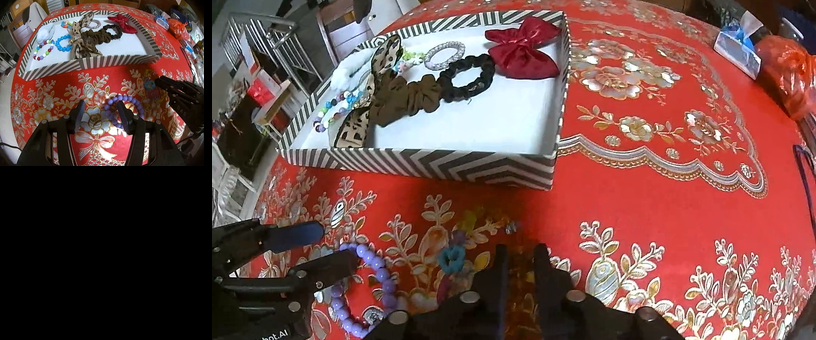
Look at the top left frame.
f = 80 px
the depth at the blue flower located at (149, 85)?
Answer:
138 mm.
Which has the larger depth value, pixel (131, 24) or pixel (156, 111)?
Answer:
Pixel (131, 24).
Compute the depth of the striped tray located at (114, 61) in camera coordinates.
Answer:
131 mm.
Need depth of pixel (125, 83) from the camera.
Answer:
143 mm.
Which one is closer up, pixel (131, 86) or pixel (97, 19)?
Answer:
Pixel (131, 86).
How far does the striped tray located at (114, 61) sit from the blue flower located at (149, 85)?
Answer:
86 mm.
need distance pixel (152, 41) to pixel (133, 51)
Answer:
66 mm.
